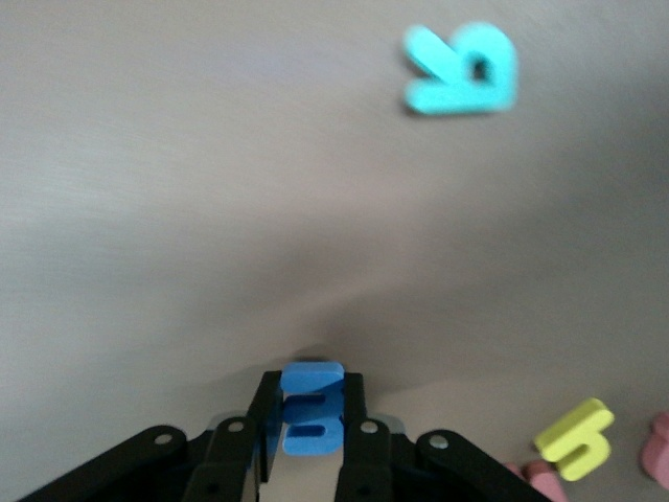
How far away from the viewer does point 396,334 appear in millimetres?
167

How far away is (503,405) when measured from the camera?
6.93 inches

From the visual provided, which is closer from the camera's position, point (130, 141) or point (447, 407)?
point (130, 141)

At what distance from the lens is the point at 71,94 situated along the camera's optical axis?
0.465ft

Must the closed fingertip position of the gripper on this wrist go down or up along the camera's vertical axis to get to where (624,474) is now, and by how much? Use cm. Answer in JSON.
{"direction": "down", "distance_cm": 3.9}

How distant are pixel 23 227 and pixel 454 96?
166 millimetres

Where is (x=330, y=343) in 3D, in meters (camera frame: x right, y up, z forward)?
(-0.003, -0.036, 0.167)

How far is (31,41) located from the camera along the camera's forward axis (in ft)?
0.45

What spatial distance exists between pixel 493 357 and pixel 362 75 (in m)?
0.12

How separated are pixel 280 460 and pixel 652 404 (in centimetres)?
16.7

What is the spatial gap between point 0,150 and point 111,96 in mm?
46

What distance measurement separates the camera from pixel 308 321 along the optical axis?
0.17m

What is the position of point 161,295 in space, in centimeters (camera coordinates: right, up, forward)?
(-7.0, -1.6, 16.1)

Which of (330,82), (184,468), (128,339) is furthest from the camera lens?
(128,339)

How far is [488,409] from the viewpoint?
0.579 ft

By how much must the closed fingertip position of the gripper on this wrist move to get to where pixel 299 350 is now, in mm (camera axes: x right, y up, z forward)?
(-6, 23, 4)

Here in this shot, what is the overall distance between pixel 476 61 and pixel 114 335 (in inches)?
6.84

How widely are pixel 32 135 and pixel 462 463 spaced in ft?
0.58

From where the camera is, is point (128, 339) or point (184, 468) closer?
point (184, 468)

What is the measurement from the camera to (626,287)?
0.532 feet

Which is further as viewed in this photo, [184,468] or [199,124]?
[199,124]

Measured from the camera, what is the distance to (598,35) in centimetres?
13.8

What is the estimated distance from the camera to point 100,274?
15.9 centimetres

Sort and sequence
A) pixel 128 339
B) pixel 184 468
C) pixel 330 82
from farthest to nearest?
pixel 128 339, pixel 330 82, pixel 184 468

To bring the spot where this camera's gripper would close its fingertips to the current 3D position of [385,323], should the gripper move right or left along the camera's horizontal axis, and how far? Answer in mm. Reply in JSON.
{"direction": "right", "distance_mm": 30}

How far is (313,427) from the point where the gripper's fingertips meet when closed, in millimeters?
7

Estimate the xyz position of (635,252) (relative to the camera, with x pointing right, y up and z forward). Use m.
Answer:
(0.117, 0.001, 0.159)
